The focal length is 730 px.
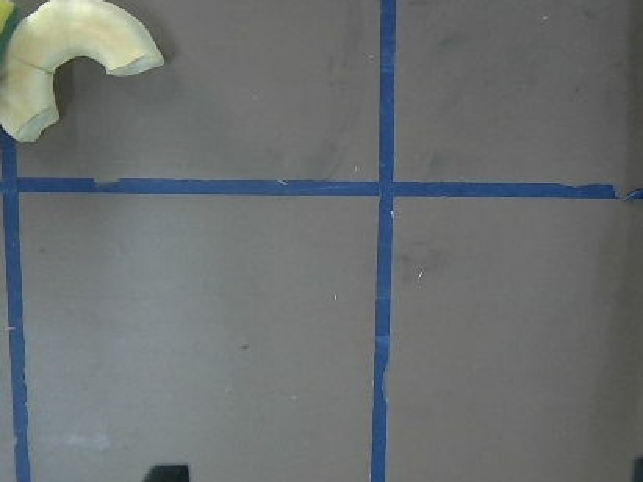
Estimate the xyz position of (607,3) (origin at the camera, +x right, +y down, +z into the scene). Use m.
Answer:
(0.184, -0.152, 0.455)

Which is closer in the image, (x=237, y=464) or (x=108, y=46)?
(x=108, y=46)

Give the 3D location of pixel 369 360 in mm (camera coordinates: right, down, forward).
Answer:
(33, 82, 500)

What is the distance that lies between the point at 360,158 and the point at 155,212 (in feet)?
0.456

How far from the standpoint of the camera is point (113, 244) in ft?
1.594

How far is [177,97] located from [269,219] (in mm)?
98

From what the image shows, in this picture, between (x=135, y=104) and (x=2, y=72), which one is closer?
(x=2, y=72)

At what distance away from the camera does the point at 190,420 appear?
50.8 centimetres

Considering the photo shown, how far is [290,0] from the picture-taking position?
0.456 m

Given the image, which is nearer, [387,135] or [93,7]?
[93,7]

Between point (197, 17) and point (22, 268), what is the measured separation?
0.658ft

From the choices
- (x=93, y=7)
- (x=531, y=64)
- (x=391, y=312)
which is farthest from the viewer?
(x=391, y=312)

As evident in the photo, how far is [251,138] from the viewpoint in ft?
1.551

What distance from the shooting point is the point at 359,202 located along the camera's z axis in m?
0.480

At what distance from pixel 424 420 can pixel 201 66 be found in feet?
0.927

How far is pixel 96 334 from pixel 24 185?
0.356 feet

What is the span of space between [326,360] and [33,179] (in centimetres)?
22.7

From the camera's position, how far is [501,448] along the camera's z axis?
0.511 meters

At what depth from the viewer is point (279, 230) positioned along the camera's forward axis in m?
0.484

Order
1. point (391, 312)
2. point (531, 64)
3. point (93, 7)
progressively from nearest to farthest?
point (93, 7)
point (531, 64)
point (391, 312)

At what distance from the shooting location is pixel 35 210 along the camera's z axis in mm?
482

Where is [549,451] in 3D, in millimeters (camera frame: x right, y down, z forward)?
(161, 149, 511)

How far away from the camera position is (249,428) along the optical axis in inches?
20.04
